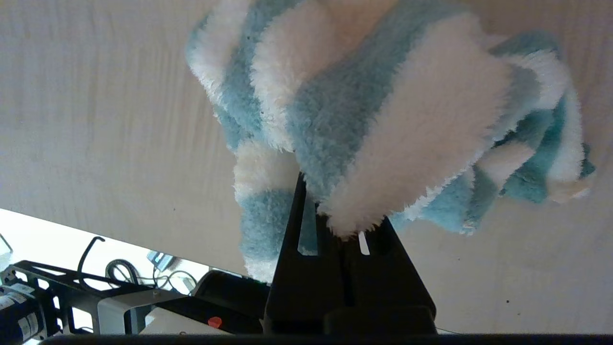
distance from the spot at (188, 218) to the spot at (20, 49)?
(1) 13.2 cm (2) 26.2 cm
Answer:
2
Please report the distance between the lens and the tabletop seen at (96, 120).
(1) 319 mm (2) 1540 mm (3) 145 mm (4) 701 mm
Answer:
1
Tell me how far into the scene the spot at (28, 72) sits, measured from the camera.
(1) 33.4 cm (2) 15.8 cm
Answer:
1
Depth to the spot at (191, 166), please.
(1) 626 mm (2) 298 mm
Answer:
2
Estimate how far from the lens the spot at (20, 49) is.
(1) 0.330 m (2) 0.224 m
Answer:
1
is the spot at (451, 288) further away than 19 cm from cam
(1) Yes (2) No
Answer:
1
